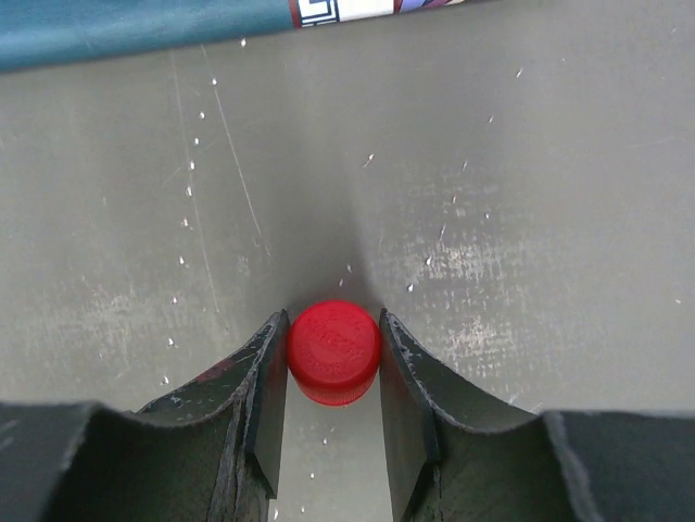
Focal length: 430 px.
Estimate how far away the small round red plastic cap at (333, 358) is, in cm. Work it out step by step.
Physical size ≈ 3.4 cm
Endpoints: (333, 300), (333, 406)
Apparent size = 406 - 300 = 106 px
Depth = focal length · physical size / apparent size = 430 · 3.4 / 106 = 13.8 cm
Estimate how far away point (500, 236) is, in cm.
14.9
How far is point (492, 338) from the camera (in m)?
0.15
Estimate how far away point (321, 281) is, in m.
0.15
